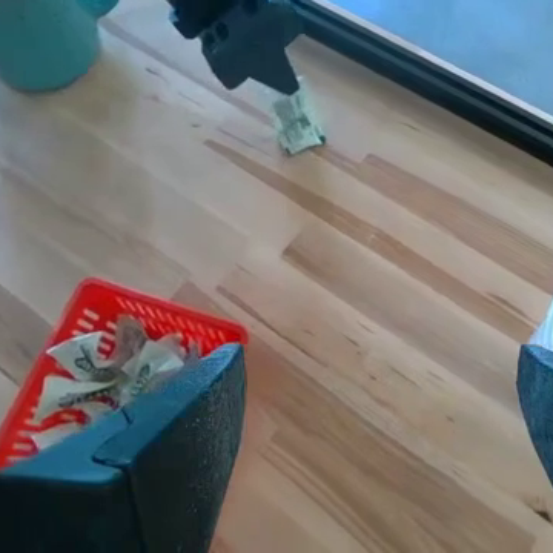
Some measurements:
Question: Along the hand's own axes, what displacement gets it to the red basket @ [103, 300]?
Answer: left 6.4 in / down 2.7 in / forward 7.7 in

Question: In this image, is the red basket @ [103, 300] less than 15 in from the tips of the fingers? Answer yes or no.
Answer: yes

